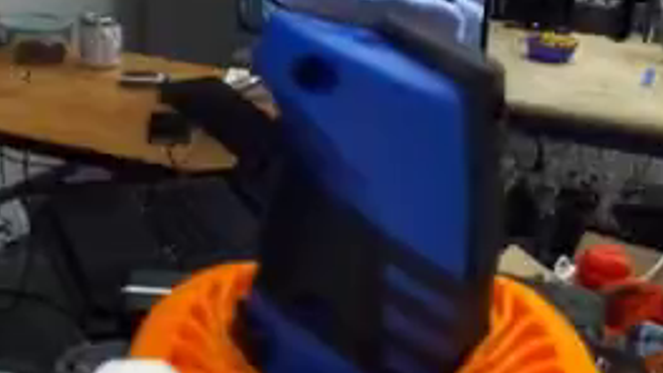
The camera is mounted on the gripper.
deeper object, the surface at 190,147 vs the surface at 64,341	The surface at 64,341.
the surface at 205,212 camera depth	108 cm.
camera distance difference the surface at 651,6 vs the surface at 550,144	136 cm.
the surface at 593,54 depth value	256 cm.
range to the surface at 535,39	250 cm.
real distance the surface at 205,212 to the surface at 550,144	237 cm.
